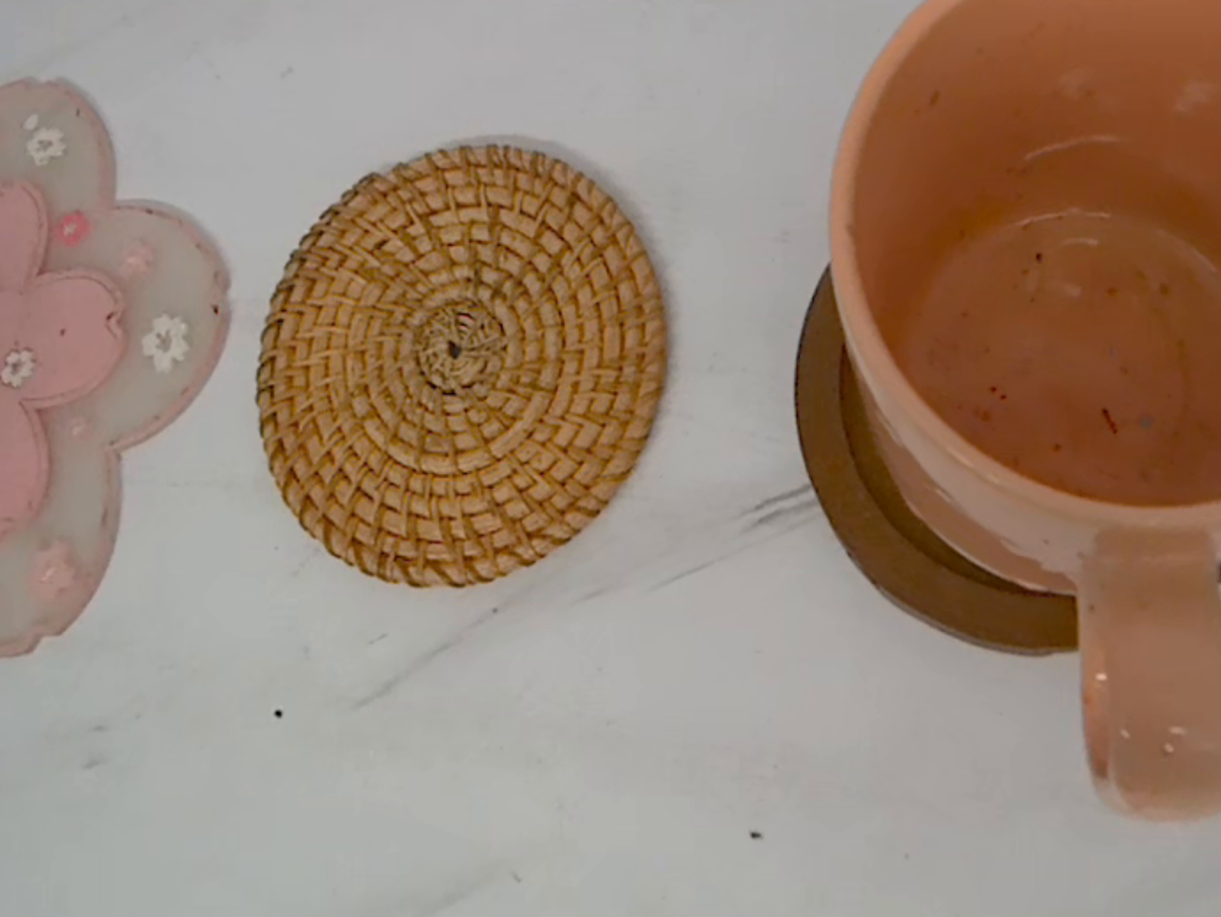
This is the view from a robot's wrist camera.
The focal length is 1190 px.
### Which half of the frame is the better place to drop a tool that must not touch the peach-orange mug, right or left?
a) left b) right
a

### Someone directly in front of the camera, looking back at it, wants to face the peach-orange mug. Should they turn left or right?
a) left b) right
a

